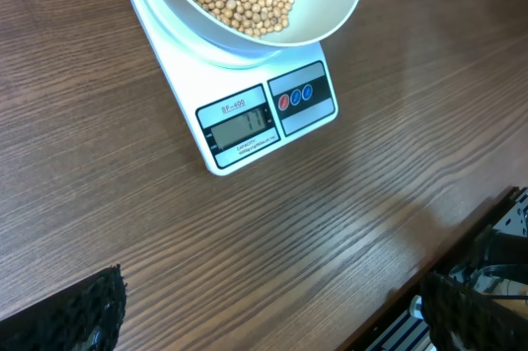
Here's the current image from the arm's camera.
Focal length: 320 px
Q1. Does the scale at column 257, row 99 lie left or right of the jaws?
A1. My answer: left.

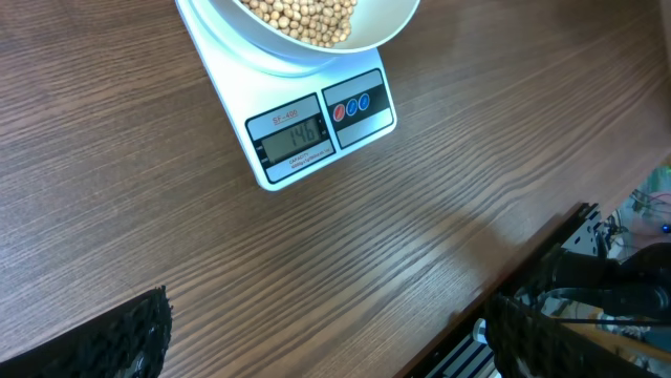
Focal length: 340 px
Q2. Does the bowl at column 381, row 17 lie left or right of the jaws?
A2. My answer: right.

